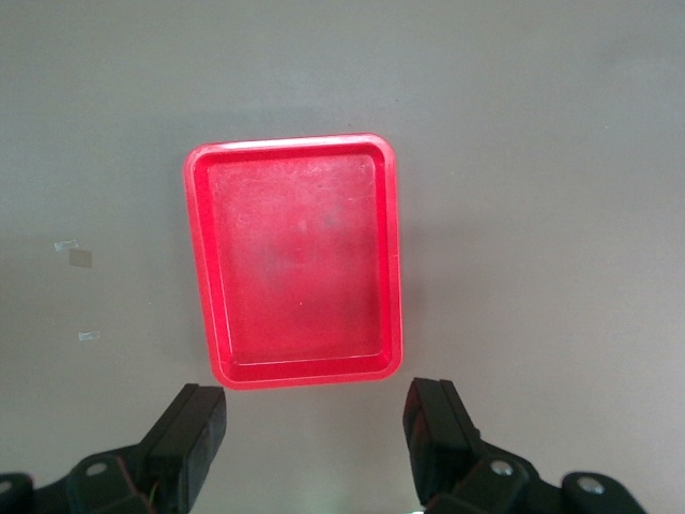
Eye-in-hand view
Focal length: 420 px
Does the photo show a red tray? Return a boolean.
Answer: true
